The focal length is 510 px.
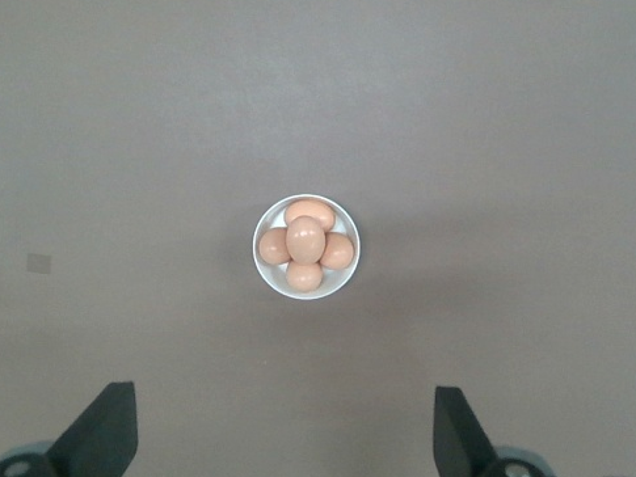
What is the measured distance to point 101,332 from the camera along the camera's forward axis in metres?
0.639

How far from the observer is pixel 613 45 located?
56.4 cm

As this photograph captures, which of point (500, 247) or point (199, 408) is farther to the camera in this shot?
point (199, 408)

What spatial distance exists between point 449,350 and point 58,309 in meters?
0.487

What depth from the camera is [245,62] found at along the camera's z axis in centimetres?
57.8

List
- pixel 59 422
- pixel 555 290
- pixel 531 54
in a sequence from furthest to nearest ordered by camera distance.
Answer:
pixel 59 422 → pixel 555 290 → pixel 531 54

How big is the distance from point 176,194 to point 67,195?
0.435 feet

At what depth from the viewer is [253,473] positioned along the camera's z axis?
667 mm

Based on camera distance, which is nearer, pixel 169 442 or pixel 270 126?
pixel 270 126

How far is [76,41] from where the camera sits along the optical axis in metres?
0.577

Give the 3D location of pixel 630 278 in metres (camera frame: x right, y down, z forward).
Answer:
(0.378, 0.048, 0.610)

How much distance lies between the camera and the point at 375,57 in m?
0.573

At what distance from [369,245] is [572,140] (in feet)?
0.880

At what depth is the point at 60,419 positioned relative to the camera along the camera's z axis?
26.02 inches

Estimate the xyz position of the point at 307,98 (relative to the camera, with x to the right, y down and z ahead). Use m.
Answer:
(-0.012, -0.163, 0.584)

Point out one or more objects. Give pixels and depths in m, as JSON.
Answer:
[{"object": "topmost egg", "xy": [304, 237], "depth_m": 0.549}]

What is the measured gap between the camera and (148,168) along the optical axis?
0.602 metres

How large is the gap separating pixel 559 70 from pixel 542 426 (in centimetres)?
43.7
